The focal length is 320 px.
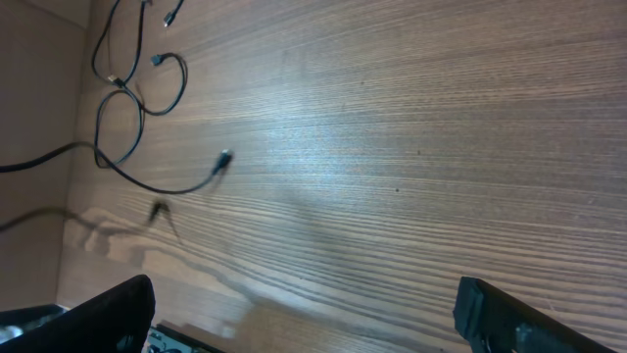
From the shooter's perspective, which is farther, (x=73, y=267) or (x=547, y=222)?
(x=73, y=267)

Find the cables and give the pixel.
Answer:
(116, 83)

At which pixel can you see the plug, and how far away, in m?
(224, 156), 0.507 m

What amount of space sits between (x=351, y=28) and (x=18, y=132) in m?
0.76

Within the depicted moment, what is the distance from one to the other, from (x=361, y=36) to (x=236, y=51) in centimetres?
21.6

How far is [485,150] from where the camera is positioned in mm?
322

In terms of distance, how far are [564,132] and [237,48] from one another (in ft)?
1.48

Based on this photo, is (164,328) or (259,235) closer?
(259,235)

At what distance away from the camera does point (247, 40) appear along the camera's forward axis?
506 millimetres

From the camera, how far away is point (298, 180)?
1.417 feet

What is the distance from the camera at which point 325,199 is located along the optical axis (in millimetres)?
408

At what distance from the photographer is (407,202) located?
0.36m

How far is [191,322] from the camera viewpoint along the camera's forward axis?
20.16 inches

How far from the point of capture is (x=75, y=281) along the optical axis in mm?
709

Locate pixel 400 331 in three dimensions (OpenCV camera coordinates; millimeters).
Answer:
(99, 171, 347)

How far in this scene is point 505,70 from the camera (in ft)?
1.05

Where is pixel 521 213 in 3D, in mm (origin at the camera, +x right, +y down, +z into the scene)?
(202, 36, 301)

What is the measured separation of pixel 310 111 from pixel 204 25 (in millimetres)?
292

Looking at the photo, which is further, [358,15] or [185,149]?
[185,149]
